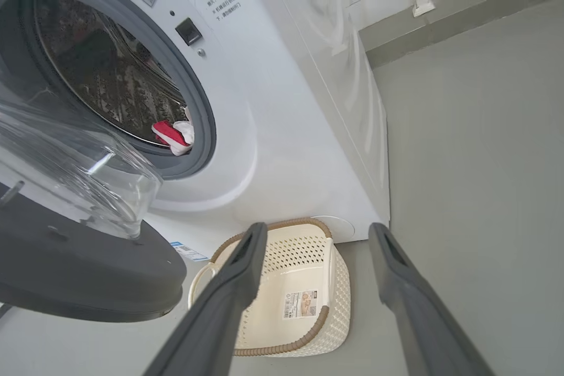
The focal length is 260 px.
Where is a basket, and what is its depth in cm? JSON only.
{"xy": [295, 320], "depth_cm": 50.0}
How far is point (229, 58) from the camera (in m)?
0.270
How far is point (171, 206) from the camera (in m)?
0.547
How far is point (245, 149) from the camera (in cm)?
39.4
